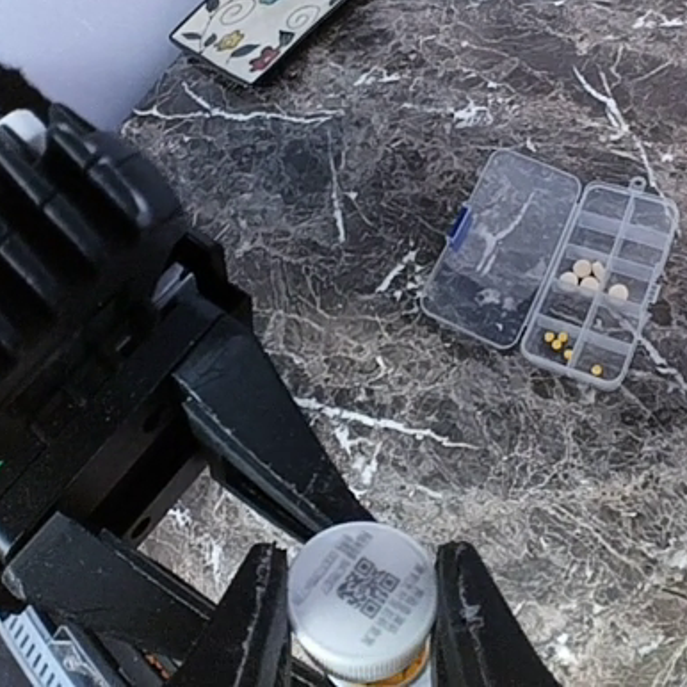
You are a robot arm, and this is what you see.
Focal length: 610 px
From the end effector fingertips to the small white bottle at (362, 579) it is 0.2 in.
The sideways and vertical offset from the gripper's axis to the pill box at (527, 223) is 4.4 in to the right and 2.5 in down.
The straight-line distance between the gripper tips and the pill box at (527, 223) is 13.3 in.
